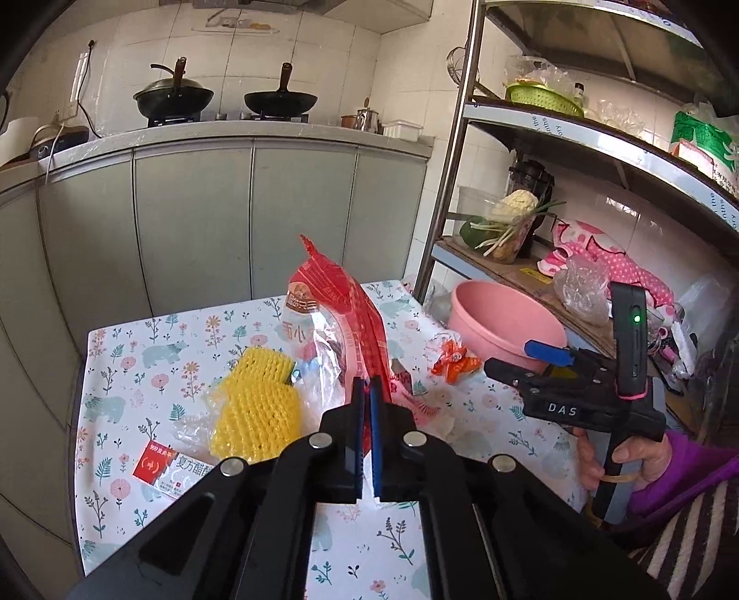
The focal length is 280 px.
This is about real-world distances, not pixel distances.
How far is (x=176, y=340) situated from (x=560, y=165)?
1093mm

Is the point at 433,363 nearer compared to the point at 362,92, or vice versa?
the point at 433,363

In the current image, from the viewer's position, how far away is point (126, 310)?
0.727 metres

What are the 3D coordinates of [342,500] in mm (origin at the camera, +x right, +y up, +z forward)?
(-7, -51, 66)

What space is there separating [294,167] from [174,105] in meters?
0.538

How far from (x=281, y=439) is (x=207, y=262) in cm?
87.8

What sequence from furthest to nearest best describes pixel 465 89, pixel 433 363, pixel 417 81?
1. pixel 417 81
2. pixel 465 89
3. pixel 433 363

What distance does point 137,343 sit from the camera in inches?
10.98

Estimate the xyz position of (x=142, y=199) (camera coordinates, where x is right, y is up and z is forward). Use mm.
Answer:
(-678, 344, 605)

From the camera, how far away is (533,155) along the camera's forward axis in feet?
2.457

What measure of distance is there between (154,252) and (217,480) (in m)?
0.951

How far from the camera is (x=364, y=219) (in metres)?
1.138

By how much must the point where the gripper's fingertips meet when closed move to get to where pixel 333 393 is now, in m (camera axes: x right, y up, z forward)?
(-0.017, -0.006, 0.012)

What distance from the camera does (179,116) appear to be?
2.242 ft

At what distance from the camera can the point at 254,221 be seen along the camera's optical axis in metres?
0.883

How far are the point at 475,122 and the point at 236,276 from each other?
91.4cm

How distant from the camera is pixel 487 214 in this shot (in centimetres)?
62.1

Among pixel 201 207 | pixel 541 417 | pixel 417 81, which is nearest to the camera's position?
pixel 541 417

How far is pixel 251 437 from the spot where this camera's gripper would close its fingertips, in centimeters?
10.0

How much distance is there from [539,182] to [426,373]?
681 millimetres

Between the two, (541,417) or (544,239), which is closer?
(541,417)

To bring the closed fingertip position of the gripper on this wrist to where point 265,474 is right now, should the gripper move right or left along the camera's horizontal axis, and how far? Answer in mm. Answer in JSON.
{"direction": "left", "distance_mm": 29}

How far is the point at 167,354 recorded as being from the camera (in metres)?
0.284

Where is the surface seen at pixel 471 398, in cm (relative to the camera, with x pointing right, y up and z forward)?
(12.5, -10.1, 31.6)

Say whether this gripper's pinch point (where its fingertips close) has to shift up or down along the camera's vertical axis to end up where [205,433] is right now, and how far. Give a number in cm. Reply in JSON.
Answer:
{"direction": "down", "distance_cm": 6.9}

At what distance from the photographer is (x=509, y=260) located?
67.1cm

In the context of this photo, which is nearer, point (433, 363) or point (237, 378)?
point (237, 378)
